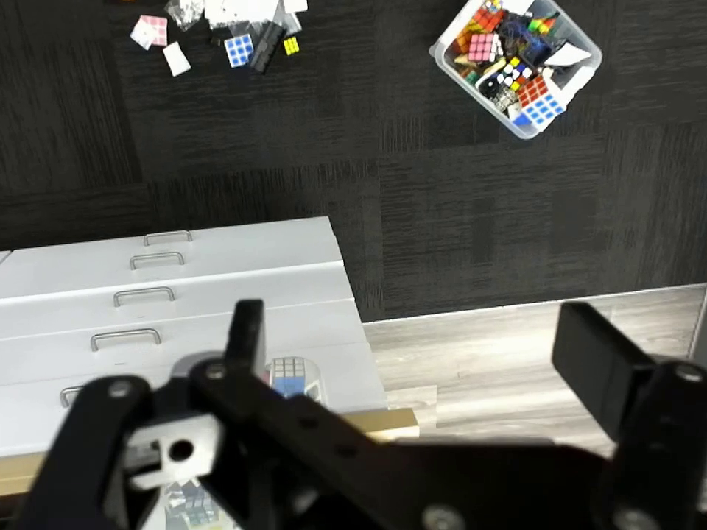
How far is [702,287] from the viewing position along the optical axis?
1832 mm

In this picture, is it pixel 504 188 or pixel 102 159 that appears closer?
pixel 102 159

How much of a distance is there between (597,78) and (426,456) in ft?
5.250

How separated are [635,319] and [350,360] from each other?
54.87 inches

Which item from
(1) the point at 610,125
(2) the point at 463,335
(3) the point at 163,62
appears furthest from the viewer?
(2) the point at 463,335

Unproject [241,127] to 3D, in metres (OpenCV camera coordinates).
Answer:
(-0.290, -0.354, 1.373)

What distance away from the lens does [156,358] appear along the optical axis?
0.830 m

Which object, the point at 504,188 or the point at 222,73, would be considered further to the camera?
the point at 504,188

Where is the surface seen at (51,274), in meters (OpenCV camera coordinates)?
(-0.670, 0.022, 1.151)

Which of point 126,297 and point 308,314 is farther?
point 126,297

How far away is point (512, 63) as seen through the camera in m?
1.382

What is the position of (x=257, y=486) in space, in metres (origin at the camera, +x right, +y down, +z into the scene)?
(-0.017, 0.040, 0.096)

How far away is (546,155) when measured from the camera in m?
1.545

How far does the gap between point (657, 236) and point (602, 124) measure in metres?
0.427

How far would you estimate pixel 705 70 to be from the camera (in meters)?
1.509

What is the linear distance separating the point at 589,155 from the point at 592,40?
0.303 m

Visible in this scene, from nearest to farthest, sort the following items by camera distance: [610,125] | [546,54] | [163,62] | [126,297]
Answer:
[126,297] → [163,62] → [546,54] → [610,125]

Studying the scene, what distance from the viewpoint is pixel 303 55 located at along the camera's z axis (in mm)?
1321

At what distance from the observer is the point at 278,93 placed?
135.2 cm

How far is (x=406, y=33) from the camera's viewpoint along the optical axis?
4.397ft

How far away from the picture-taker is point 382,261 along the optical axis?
159.9 cm

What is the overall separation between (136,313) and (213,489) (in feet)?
3.082
